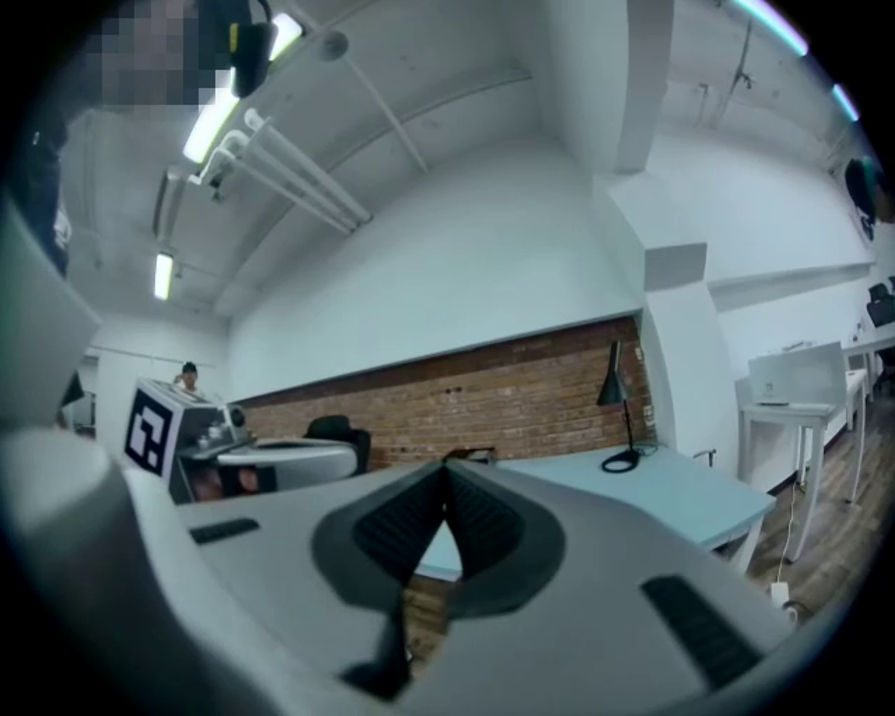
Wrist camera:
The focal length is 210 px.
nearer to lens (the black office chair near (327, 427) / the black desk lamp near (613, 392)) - The black desk lamp
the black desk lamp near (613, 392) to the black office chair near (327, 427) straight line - 153.9 centimeters
